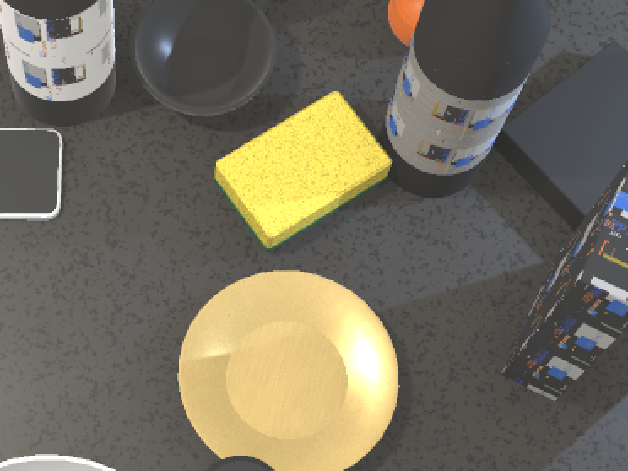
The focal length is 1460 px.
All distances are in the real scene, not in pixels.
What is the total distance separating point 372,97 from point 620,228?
0.281 meters

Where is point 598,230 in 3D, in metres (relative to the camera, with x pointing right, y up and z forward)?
(0.162, 0.003, 0.853)

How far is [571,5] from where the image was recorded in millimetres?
1120

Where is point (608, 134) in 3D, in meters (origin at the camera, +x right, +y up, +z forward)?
(0.205, 0.071, 1.050)

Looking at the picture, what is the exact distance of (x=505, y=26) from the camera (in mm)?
854

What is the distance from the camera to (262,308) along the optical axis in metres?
0.994

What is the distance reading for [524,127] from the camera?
41.15 inches

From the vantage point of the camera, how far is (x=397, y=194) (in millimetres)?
1047

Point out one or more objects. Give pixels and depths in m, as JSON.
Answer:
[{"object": "sponge", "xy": [301, 171], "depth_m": 1.012}, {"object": "box", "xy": [603, 272], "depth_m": 0.833}]

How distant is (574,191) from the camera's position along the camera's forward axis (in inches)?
40.57

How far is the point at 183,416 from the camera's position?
3.180 feet

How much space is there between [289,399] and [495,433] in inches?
5.50

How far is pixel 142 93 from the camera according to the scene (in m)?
1.056
